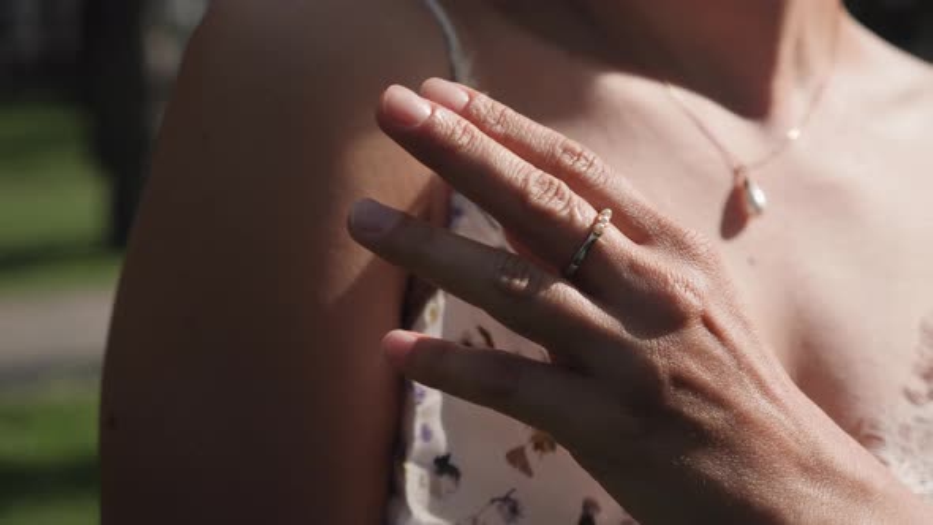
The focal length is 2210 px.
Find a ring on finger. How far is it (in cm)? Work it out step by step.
Pixel: (589, 242)
Edges: (565, 277), (609, 209)
Size in the image = √((609 - 565)² + (277 - 209)²) = 81 px
Physical size ≈ 2.0 cm
Depth = focal length × physical size / size in the image = 2210 × 2.0 / 81 = 54.6 cm
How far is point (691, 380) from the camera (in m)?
0.553
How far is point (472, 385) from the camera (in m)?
0.543
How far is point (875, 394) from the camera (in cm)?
65.4
